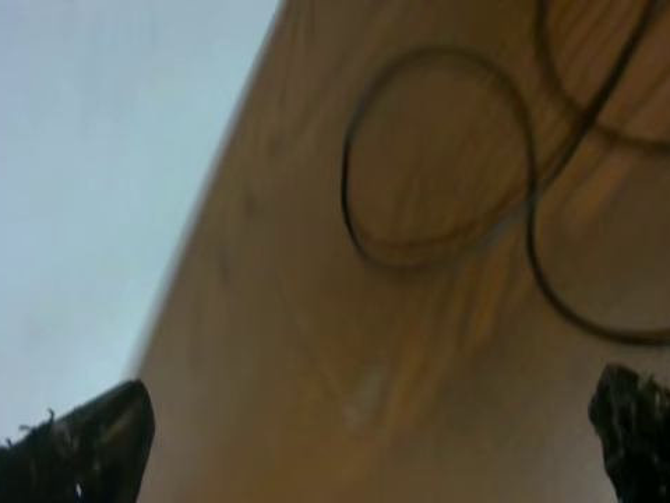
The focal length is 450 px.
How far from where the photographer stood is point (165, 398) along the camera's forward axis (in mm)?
647

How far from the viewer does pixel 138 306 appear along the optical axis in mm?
624

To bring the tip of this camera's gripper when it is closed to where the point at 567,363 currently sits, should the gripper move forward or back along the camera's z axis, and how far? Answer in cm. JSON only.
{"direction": "forward", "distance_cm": 21.0}

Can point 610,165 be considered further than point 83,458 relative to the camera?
Yes

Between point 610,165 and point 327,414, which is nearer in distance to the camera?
point 610,165

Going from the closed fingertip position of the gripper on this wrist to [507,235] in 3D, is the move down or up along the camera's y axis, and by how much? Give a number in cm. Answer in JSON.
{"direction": "up", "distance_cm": 4.6}

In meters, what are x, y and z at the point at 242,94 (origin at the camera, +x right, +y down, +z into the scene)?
(-0.099, -0.169, 0.491)

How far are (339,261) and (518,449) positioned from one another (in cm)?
21.4

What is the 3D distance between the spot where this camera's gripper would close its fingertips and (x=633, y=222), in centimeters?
25.9

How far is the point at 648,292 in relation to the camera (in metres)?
0.270

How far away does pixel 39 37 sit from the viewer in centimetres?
34.4

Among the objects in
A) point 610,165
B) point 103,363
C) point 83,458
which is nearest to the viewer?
point 83,458

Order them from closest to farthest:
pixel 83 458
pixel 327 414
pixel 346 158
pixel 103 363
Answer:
1. pixel 83 458
2. pixel 346 158
3. pixel 327 414
4. pixel 103 363

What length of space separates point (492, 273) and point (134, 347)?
552mm

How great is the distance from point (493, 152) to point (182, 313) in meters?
0.447

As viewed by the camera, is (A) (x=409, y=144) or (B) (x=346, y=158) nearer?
(A) (x=409, y=144)

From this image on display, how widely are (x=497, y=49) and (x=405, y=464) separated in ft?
1.139

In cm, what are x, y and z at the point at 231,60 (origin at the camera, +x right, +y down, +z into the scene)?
(-10.3, -19.0, 45.6)

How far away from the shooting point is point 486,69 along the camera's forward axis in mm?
323

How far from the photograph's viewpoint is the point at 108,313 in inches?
23.43

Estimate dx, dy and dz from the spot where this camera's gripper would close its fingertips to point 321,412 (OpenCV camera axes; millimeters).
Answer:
(-18, 128, 362)

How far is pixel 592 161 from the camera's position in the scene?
284mm

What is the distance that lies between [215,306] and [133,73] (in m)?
0.271

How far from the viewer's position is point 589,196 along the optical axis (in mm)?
287

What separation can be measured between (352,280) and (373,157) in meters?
0.112

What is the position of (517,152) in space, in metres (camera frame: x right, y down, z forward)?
(0.130, -0.070, 0.314)

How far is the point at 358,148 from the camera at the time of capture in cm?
40.2
